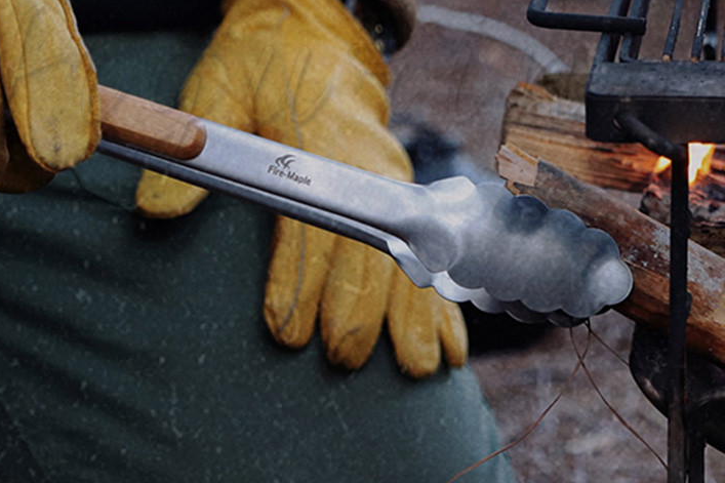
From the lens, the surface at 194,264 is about 34.0 inches away.
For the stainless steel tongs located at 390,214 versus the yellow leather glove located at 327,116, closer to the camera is the stainless steel tongs.
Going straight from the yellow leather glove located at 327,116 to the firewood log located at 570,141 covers 5.2 inches.
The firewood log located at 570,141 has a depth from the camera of 33.8 inches.
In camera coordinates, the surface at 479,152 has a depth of 49.6 inches.
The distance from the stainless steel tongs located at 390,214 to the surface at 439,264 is 1.1 inches.
